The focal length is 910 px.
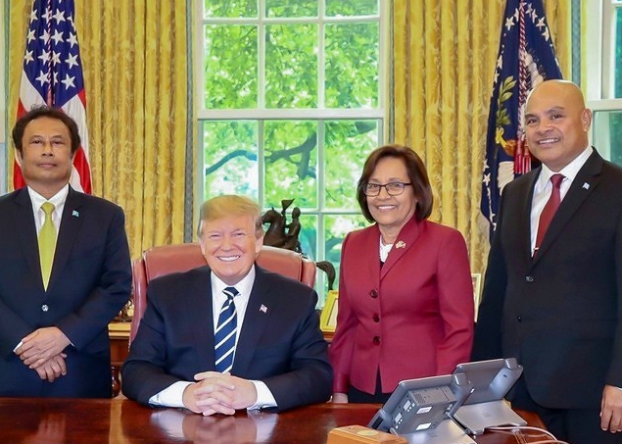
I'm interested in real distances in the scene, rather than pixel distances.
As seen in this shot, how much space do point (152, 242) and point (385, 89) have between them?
153cm

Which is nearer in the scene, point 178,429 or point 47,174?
point 178,429

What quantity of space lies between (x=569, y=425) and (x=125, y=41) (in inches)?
129

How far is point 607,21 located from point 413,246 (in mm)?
2512

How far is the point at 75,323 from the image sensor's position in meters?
3.05

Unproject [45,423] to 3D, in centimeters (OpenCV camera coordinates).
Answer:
(-68, 51, 232)

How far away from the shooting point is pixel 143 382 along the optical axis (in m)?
2.54

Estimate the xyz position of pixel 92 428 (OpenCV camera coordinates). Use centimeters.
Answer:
(-54, 52, 227)

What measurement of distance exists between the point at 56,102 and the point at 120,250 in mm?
1829

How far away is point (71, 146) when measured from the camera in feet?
10.6

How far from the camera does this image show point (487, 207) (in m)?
4.53

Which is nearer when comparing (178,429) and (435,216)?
(178,429)

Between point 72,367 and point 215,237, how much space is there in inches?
33.1

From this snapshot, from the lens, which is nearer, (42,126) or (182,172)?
(42,126)

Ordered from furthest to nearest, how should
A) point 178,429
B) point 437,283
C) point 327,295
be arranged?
point 327,295
point 437,283
point 178,429

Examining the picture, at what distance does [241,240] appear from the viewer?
2.64 metres

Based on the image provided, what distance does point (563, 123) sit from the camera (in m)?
2.82

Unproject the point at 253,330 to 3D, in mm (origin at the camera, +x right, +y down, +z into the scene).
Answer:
(-169, 317, 2651)

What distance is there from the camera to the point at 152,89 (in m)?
4.98

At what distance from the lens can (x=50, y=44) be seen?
4802 mm

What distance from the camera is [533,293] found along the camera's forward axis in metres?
2.77

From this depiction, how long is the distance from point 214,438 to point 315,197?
10.3 feet

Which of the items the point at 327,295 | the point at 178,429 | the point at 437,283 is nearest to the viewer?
the point at 178,429
